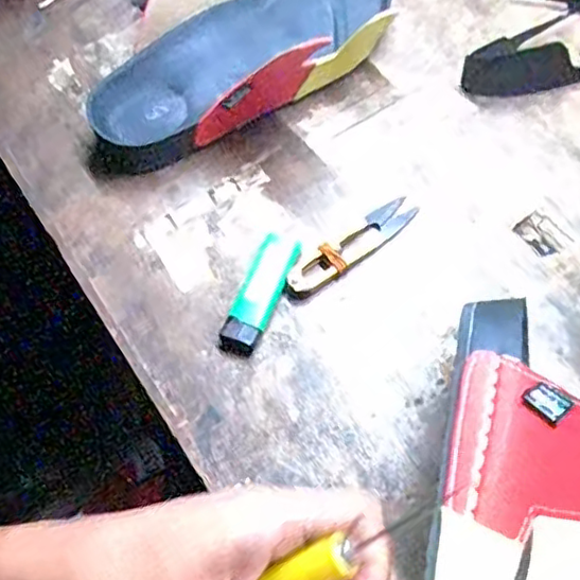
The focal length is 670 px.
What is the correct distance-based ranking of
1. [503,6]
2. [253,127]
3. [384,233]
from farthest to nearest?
[503,6] > [253,127] > [384,233]

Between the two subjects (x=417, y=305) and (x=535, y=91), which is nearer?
(x=417, y=305)

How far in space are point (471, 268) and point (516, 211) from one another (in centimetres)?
5.3

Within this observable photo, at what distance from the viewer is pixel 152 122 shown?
0.48 m

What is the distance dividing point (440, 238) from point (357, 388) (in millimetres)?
116

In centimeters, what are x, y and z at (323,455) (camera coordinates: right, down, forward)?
(1.9, 9.1, 36.0)

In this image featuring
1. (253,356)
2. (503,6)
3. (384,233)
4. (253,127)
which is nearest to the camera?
(253,356)

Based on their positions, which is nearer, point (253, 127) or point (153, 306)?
point (153, 306)

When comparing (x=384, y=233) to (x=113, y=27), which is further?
(x=113, y=27)

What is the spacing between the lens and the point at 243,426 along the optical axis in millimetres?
372

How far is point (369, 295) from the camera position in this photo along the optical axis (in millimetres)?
413

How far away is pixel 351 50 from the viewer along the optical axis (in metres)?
0.47

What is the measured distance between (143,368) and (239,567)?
174 millimetres

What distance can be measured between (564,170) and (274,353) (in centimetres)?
22.9

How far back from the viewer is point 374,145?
1.552ft

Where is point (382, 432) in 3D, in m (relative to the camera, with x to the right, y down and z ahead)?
(0.051, 0.079, 0.368)

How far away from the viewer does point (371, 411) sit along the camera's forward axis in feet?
1.23

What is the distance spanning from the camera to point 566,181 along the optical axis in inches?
17.51

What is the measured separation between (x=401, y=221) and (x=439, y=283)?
0.05m

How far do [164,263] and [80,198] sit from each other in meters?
0.08

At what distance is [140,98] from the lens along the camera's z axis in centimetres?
47.5

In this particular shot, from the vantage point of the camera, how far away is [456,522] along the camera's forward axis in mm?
253

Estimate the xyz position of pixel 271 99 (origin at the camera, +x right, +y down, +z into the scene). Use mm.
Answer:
(-12, -129, 464)
